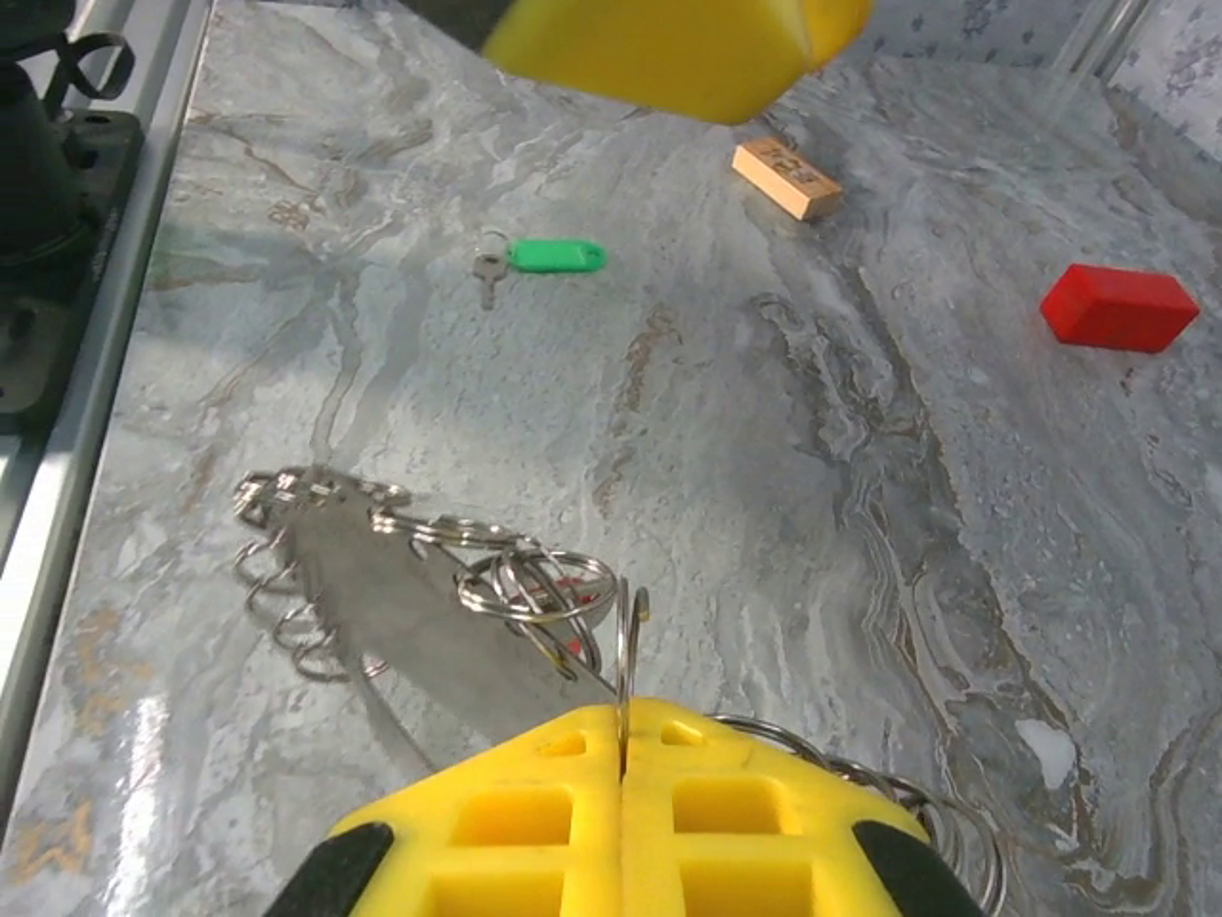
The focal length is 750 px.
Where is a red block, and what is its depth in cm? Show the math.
Pixel: (1119, 306)
Edges: (1115, 348), (1124, 270)
Size in pixels = sqrt((1124 - 1115)^2 + (348 - 270)^2) = 79 px
Actual size ≈ 3.9 cm
Depth = focal length * actual size / size in pixels = 750 * 3.9 / 79 = 37.0 cm
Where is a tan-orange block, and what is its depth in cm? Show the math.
Pixel: (787, 178)
Edges: (744, 144), (829, 211)
Size in pixels = sqrt((829 - 744)^2 + (211 - 144)^2) = 108 px
Actual size ≈ 6.3 cm
Depth = focal length * actual size / size in pixels = 750 * 6.3 / 108 = 43.8 cm
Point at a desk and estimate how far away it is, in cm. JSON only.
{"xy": [802, 459], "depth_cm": 30.0}
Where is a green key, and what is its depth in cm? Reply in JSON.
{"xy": [545, 255], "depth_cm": 35.2}
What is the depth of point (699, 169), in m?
0.433
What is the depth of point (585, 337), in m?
0.325
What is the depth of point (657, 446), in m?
0.291
